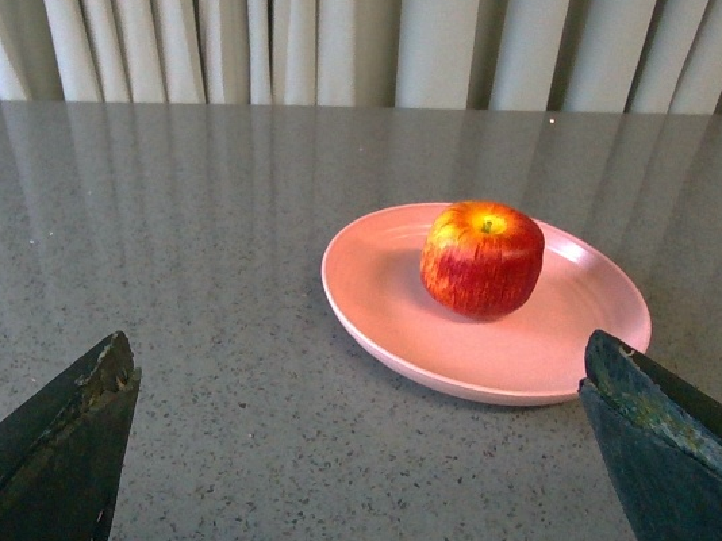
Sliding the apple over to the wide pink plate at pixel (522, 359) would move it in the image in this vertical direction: down.
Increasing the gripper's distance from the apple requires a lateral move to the left.
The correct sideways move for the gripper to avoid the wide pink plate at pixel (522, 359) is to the left.
